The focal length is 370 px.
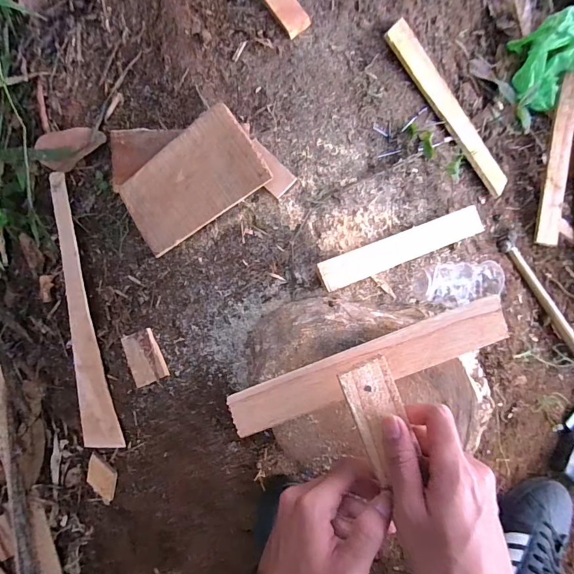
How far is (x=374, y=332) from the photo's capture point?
0.321 m

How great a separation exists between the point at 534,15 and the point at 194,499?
3.154 ft

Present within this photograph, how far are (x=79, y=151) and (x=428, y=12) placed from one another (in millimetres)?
531

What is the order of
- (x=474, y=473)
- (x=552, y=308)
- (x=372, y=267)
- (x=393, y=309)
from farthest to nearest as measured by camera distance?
1. (x=552, y=308)
2. (x=372, y=267)
3. (x=393, y=309)
4. (x=474, y=473)

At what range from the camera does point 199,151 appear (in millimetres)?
455

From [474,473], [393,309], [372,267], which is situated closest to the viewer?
[474,473]

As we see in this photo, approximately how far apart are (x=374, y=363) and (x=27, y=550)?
72.9cm

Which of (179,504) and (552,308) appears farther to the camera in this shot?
(552,308)

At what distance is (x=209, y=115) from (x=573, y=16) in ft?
1.968

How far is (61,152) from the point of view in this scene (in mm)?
515

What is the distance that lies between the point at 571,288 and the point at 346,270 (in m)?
0.416

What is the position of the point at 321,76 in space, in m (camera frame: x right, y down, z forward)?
(0.046, -0.276, 0.490)

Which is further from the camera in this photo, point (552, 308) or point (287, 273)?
point (552, 308)

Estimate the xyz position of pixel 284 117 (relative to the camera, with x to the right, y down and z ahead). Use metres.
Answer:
(-0.003, -0.220, 0.484)

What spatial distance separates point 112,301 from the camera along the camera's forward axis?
1.691ft

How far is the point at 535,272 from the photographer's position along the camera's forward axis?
1.964 ft

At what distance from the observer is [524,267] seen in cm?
56.8

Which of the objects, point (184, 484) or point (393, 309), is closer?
point (393, 309)

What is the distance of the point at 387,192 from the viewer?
496 millimetres

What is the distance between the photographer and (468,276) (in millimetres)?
457

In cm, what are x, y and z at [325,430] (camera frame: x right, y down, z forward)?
(3.4, 12.9, 32.6)

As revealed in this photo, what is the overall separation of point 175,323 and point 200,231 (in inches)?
4.96

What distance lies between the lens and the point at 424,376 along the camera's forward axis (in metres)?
0.322
